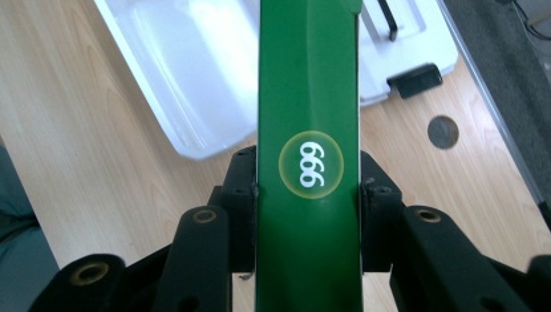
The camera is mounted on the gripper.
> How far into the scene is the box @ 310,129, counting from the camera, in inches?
Roughly 3.2 inches.
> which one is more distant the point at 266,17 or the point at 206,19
I think the point at 206,19.
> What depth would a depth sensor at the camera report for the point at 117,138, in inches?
Roughly 13.4 inches.
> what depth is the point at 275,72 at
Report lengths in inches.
Maybe 3.3 inches.
